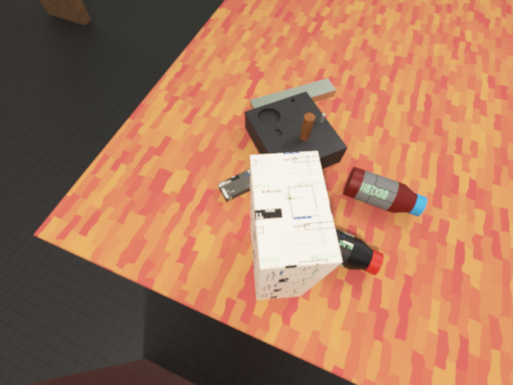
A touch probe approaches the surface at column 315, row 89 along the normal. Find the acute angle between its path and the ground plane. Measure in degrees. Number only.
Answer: 90
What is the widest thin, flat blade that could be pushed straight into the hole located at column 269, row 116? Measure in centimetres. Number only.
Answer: 3.6
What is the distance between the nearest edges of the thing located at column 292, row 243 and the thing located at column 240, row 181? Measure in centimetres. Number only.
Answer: 5.6
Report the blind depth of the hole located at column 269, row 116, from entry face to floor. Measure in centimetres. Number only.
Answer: 0.7
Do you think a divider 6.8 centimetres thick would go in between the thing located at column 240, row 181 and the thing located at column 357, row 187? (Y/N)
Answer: Y
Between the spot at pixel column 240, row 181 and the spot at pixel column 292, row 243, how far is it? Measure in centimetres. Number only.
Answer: 23.2
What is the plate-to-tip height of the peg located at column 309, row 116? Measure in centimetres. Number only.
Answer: 4.4
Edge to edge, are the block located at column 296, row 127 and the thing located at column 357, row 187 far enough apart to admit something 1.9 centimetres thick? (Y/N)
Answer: Y
